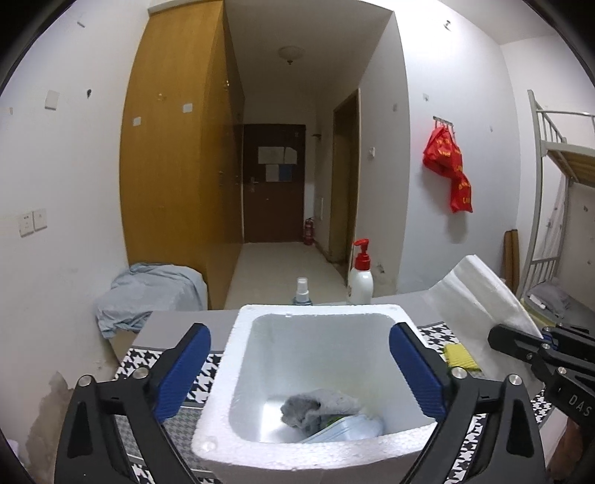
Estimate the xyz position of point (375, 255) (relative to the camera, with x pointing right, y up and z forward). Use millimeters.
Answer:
(619, 34, 1797)

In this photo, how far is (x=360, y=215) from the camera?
79.81 inches

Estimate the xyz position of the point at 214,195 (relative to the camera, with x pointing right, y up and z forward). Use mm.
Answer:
(-641, 481, 1594)

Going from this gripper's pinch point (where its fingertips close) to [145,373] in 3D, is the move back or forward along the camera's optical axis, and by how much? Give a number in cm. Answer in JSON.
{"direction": "back", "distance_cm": 7.0}

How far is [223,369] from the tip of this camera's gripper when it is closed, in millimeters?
77

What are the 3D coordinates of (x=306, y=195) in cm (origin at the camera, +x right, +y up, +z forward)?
(13.0, 108.1, 377.5)

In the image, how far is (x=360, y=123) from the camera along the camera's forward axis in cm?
182.0

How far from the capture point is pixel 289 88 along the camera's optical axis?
2839 millimetres

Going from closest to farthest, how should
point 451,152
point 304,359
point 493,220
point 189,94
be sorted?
point 304,359 < point 189,94 < point 451,152 < point 493,220

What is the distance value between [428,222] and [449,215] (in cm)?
21.1

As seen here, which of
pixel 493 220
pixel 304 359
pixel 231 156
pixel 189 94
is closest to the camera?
pixel 304 359

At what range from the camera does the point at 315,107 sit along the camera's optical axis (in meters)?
3.277

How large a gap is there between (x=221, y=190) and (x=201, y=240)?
29.37 inches

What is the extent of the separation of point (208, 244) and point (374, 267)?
1291 millimetres

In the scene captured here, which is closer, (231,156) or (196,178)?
(196,178)

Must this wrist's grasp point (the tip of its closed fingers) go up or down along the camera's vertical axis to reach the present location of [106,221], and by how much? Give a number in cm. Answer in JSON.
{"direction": "up", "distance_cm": 25.6}

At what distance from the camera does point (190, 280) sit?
1.215 metres

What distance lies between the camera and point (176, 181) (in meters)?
1.150

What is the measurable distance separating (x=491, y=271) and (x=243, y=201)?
380.7cm

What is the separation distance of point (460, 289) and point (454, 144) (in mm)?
1569

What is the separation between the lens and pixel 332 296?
2151mm

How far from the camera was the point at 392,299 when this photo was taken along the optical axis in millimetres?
580

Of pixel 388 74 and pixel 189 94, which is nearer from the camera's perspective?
pixel 189 94

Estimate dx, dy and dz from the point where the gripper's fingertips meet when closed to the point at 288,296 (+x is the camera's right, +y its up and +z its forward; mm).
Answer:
(-100, -316, 2043)

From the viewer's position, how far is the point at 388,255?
1.597m

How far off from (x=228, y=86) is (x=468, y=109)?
2110mm

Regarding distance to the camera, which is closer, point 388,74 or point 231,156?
point 388,74
